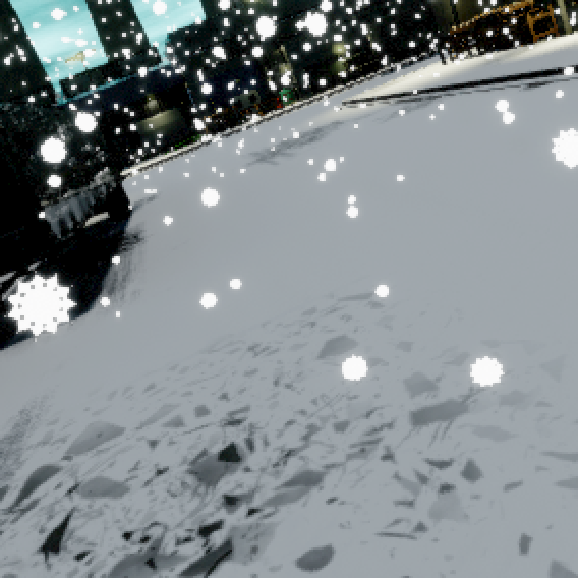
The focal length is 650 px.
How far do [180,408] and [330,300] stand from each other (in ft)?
7.13

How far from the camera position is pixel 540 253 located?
21.6 feet

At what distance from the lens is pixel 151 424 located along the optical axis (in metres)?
6.36

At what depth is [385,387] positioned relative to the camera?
5273 millimetres

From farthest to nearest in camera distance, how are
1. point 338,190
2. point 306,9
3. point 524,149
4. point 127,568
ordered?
point 306,9 > point 338,190 > point 524,149 > point 127,568

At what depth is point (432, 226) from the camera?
28.6ft

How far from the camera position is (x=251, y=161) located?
1012 inches

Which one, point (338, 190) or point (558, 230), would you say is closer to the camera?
point (558, 230)

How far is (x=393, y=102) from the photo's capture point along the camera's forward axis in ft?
87.4

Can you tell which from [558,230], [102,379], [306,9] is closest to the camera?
[558,230]

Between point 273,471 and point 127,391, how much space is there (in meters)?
3.08

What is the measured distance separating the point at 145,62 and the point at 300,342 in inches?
2702

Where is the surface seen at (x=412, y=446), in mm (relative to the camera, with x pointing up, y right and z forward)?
(-1020, 821, 4436)

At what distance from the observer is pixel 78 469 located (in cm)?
608

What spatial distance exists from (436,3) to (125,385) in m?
36.8

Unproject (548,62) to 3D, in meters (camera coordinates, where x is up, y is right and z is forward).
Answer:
(6.63, 7.53, 18.18)

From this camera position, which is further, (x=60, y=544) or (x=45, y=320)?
(x=60, y=544)

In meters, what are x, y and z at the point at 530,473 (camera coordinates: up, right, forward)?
(-1.01, 1.36, 3.77)

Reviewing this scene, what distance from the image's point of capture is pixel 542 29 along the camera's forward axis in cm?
2683

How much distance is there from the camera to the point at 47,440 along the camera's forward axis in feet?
22.8

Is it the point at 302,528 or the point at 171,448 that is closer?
the point at 302,528

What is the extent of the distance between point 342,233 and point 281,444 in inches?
221

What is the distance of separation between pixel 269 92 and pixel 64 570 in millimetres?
60057
